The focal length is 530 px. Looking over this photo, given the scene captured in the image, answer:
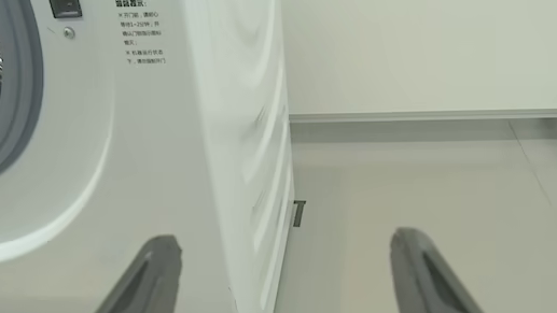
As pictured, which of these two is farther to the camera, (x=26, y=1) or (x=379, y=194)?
(x=379, y=194)

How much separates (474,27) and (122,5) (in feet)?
2.607

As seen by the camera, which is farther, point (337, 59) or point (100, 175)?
point (337, 59)

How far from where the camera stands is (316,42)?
3.382 ft

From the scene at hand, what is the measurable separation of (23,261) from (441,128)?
36.41 inches

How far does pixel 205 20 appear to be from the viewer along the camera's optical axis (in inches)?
15.89

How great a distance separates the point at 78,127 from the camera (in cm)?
45.4

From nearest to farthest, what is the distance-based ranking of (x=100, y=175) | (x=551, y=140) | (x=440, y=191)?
(x=100, y=175) < (x=440, y=191) < (x=551, y=140)

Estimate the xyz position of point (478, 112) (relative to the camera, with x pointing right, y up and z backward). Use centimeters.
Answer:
(40.6, 8.8, -108.2)

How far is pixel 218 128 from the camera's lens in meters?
0.450

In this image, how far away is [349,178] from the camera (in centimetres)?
104.6

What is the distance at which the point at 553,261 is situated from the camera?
0.790 metres

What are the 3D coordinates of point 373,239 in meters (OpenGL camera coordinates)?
(0.156, -0.138, -0.873)

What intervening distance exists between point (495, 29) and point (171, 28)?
0.796m

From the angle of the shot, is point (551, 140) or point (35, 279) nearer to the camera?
point (35, 279)

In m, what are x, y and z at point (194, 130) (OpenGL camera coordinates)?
(-0.065, 0.019, -0.420)

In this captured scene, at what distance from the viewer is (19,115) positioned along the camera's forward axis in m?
0.453

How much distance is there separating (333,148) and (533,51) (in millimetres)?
433

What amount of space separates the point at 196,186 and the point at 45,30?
0.546 feet

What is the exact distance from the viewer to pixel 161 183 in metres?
0.451

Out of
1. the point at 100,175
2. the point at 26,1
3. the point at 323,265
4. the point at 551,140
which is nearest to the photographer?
the point at 26,1

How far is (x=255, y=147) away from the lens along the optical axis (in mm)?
610

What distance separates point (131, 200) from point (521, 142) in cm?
90.8
